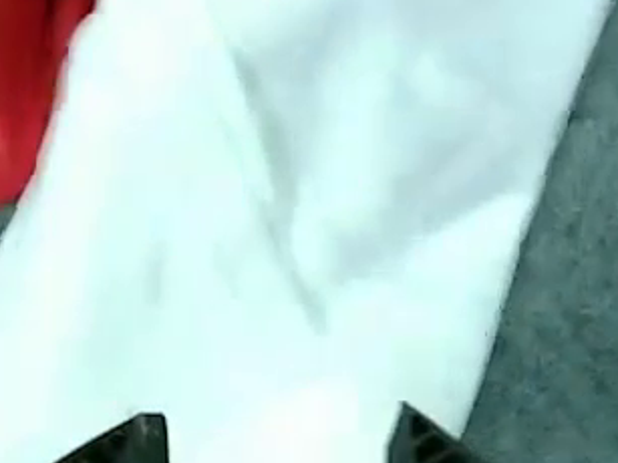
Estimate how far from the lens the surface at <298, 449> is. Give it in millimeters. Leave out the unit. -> 213
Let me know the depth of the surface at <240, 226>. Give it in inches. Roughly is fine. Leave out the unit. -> 8
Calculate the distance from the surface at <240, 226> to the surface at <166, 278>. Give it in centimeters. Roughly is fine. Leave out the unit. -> 2
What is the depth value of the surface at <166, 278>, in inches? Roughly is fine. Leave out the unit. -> 8
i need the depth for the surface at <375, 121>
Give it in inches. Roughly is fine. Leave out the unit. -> 8
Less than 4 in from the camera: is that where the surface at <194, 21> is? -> no
